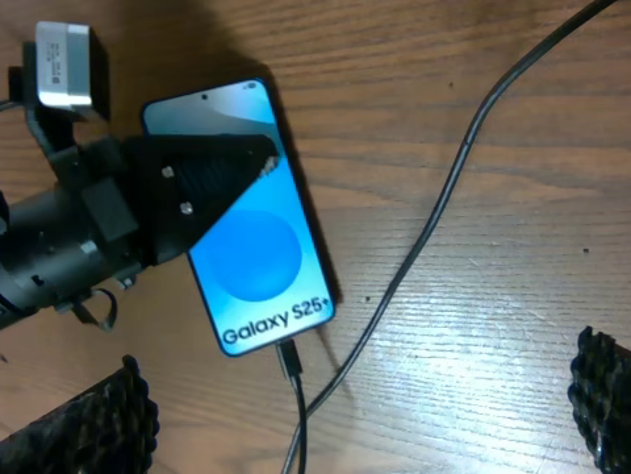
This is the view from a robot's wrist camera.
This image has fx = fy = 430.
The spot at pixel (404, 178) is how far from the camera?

24.4cm

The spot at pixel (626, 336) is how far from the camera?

21.1cm

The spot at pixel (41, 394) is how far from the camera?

46.7cm

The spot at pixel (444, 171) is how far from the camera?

23.3cm

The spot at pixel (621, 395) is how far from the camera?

7.3cm

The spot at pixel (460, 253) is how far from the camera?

24.0cm

